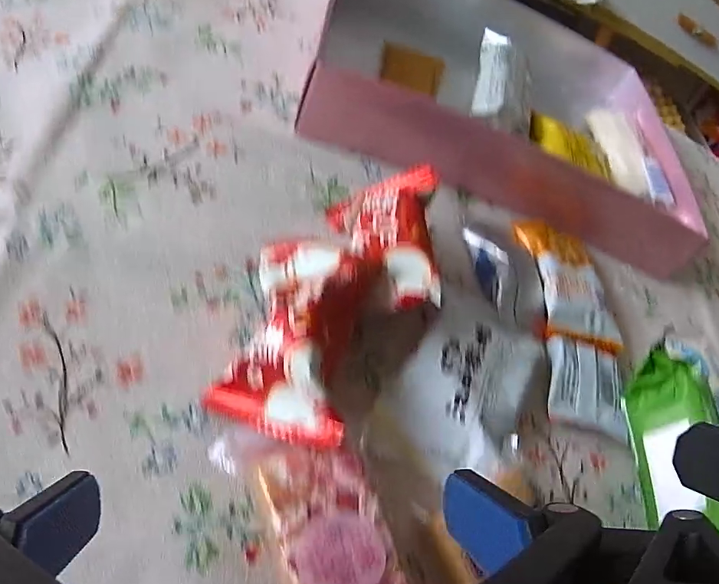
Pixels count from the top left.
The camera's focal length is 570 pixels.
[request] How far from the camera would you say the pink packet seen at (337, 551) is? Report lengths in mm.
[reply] 125 mm from the camera.
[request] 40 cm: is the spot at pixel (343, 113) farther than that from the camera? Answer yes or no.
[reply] no
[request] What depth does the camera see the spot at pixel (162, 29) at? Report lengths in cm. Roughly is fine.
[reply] 25 cm.
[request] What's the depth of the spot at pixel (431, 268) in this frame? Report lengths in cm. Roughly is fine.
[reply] Around 17 cm.
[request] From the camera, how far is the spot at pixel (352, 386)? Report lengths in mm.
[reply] I'd say 170 mm.
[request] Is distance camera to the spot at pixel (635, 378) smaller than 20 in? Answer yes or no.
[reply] yes
